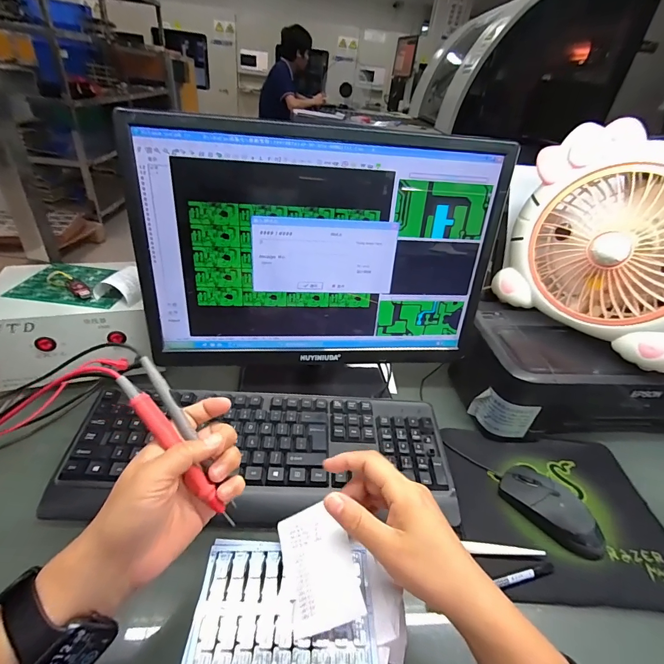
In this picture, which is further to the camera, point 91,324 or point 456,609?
point 91,324

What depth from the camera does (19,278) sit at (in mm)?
525

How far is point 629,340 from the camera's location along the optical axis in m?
0.47

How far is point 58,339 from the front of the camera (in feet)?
1.54

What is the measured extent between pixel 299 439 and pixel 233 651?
0.688ft

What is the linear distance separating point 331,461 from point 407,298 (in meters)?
0.26

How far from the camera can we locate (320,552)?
291 mm

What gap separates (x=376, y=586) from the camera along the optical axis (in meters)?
0.29

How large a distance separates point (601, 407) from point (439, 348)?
23.8 centimetres

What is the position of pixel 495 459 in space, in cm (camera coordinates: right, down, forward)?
(22.2, 17.2, 49.5)

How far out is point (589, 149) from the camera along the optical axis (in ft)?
1.49

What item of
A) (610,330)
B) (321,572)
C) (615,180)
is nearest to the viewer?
(321,572)

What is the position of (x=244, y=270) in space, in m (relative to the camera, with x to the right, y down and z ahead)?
(-0.107, -0.075, 0.447)

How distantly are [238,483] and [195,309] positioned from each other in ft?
1.45

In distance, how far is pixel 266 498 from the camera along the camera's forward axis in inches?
16.72

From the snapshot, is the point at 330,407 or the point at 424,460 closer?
the point at 424,460

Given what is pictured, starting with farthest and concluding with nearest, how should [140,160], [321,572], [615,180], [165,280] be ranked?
1. [615,180]
2. [165,280]
3. [140,160]
4. [321,572]

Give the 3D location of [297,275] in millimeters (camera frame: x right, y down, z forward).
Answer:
(-43, -71, 459)

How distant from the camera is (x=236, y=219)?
1.377 ft

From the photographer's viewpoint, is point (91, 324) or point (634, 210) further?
point (634, 210)

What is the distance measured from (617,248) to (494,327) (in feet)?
0.56

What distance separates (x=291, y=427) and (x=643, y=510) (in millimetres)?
444

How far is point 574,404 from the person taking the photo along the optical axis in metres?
0.51
